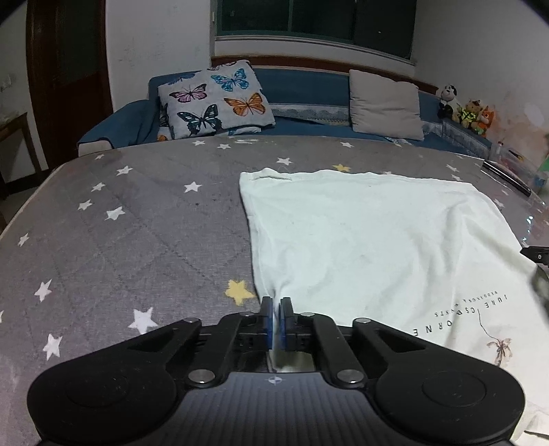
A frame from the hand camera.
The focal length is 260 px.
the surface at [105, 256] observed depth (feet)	0.7
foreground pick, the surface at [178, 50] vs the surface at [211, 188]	surface at [211, 188]
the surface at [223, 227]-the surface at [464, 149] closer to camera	surface at [223, 227]
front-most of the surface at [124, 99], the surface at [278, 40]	surface at [124, 99]
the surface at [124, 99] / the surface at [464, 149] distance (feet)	8.4
